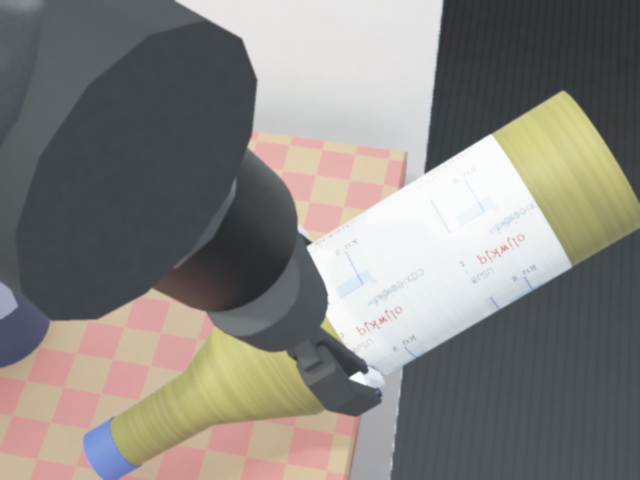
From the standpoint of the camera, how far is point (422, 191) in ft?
1.660

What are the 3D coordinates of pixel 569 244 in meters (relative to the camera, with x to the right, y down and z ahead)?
(0.116, 0.002, 0.491)

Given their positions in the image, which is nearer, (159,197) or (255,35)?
(159,197)

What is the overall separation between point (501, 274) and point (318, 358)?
0.383 feet

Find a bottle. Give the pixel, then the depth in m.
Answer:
[408, 276], 0.493 m

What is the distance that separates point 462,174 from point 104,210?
0.266 metres

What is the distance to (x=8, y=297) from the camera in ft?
1.877

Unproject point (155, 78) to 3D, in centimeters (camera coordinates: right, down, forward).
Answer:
(-3.9, -3.9, 25.2)

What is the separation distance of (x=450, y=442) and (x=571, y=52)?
852mm

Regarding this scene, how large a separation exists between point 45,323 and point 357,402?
9.97 inches

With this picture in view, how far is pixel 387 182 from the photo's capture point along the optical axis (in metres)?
0.699

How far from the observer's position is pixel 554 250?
0.491 m

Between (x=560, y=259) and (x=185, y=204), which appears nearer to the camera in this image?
(x=185, y=204)

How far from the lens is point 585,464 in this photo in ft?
4.974

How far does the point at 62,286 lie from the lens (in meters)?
0.265

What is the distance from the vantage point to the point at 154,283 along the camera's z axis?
0.303 m

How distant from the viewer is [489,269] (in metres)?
0.491
